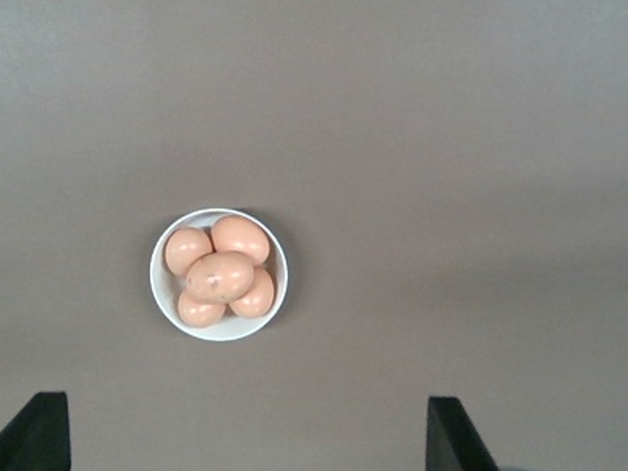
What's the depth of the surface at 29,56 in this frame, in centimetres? 51.8cm
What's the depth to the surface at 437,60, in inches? 20.9in
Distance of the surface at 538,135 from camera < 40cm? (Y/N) N
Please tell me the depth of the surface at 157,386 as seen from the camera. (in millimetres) 594mm
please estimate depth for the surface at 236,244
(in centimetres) 51.4cm
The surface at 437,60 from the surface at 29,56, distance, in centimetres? 35.9cm
